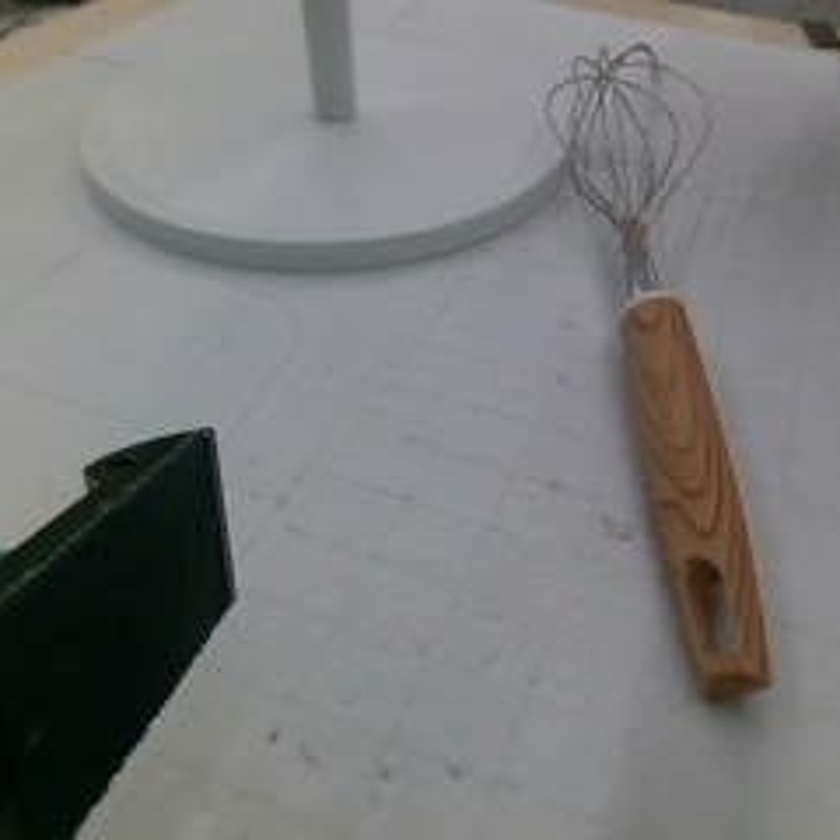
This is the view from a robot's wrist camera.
* **gripper opening for the wooden handle at [680, 442]:** 2.1 cm.
* **farther of the wooden handle at [680, 442] and the white stand at [369, 180]:** The white stand.
